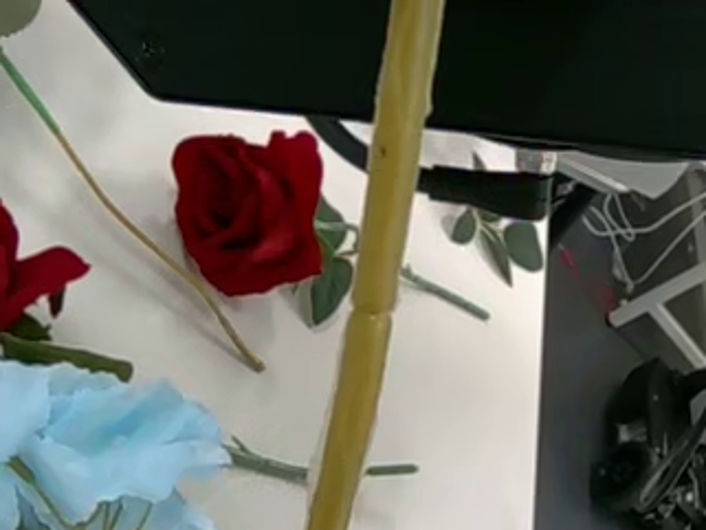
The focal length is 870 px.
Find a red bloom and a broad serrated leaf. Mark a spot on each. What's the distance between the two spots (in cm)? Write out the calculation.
Red bloom: pixel (245, 221), depth ≈ 43.1 cm
Broad serrated leaf: pixel (522, 245), depth ≈ 80.2 cm
Gap across the image ≈ 16.4 cm
Depth gap = 80.2 - 43.1 = 37.1 cm
Distance = √(gap across the image² + depth gap²) = √(16.4² + 37.1²) = 40.6 cm
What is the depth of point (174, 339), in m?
0.429
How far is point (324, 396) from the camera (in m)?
0.497
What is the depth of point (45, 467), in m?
0.253
